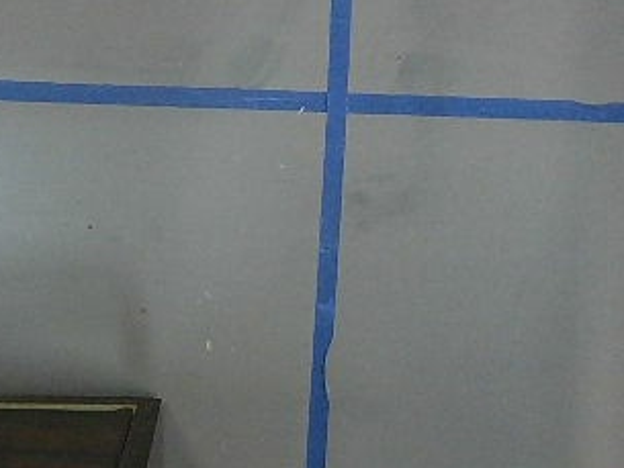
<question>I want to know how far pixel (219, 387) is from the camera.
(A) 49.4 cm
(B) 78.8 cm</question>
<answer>(A)</answer>
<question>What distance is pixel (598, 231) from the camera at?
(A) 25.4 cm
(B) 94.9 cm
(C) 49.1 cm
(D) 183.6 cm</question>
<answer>(C)</answer>
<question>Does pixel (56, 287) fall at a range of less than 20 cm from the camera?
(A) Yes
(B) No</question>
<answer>(B)</answer>
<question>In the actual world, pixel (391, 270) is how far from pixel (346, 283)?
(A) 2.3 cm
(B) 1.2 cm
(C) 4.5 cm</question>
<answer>(A)</answer>
